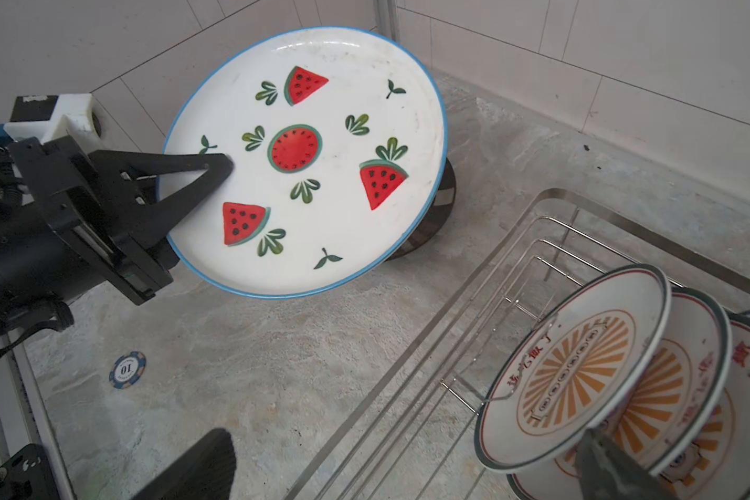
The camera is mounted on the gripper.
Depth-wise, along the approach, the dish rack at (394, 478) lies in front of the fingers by 13.8cm.
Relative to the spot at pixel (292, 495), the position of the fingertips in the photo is higher.
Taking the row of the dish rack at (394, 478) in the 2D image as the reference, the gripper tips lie above it.
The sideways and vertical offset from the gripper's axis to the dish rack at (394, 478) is 0.5cm to the left and 23.7cm down.
